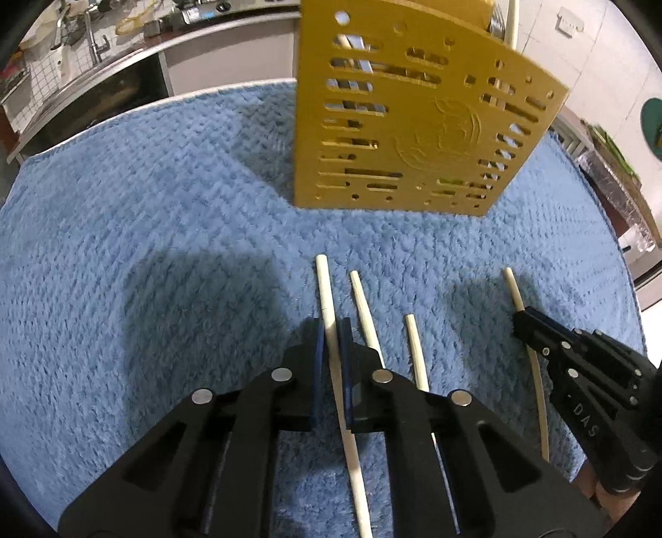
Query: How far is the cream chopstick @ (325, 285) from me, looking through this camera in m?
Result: 0.136 m.
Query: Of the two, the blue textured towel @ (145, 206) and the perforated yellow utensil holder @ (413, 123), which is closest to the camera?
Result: The perforated yellow utensil holder.
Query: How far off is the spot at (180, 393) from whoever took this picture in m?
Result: 0.102 m.
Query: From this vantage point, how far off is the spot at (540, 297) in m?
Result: 0.154 m.
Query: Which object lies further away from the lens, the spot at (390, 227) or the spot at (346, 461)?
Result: The spot at (390, 227).
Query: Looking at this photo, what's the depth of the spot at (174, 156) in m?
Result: 0.174 m.
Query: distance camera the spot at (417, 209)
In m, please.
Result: 0.171 m.
